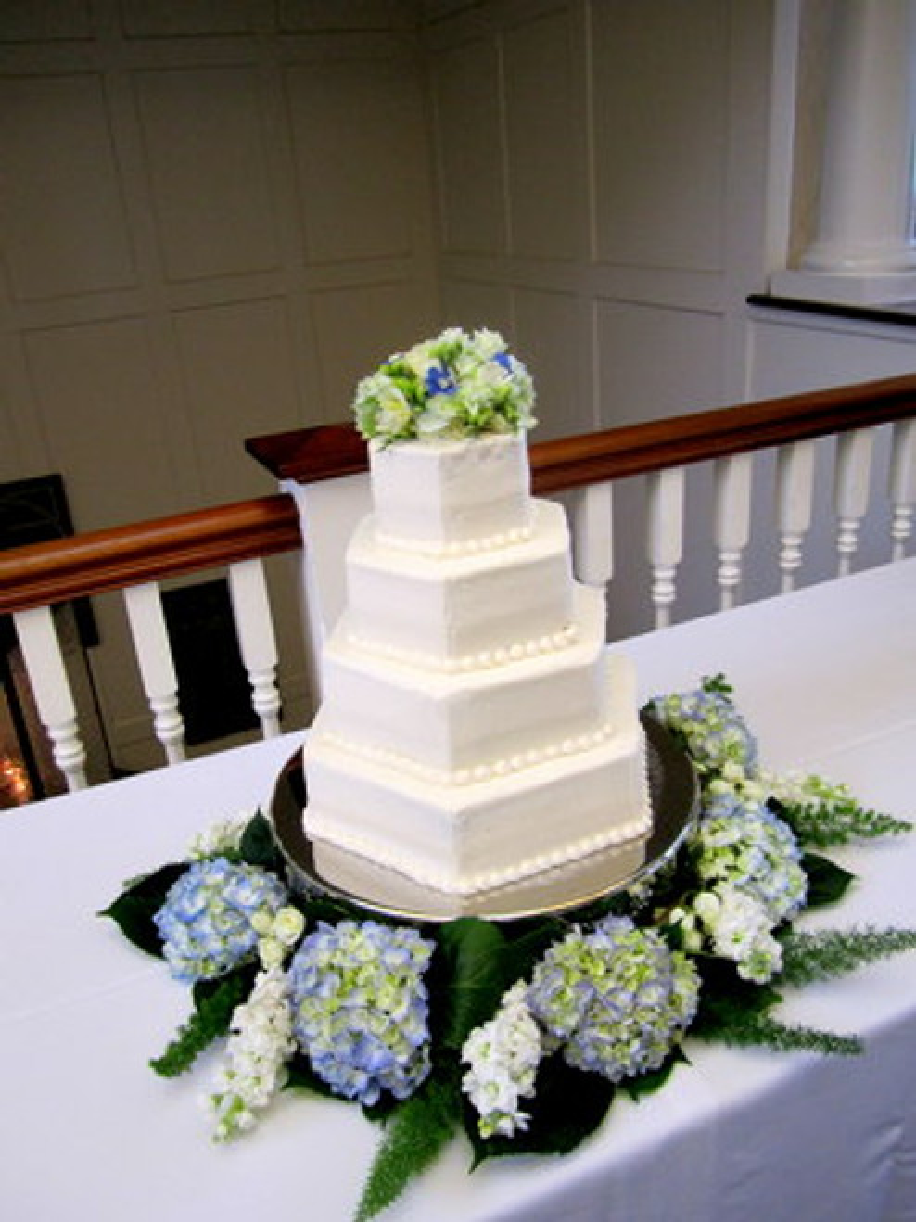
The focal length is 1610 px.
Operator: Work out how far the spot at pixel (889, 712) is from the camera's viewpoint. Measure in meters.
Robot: Around 2.21 m
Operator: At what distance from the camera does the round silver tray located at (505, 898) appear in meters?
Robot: Around 1.67 m
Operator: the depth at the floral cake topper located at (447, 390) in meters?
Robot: Around 1.59 m
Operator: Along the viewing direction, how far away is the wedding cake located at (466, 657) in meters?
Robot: Around 1.65 m
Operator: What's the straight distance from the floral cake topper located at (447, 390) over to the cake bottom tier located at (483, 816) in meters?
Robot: Around 0.43 m
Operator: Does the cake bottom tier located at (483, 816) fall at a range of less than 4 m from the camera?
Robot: Yes
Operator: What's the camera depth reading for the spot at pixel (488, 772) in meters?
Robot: Around 1.66 m
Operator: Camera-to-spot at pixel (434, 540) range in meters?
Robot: Around 1.64 m
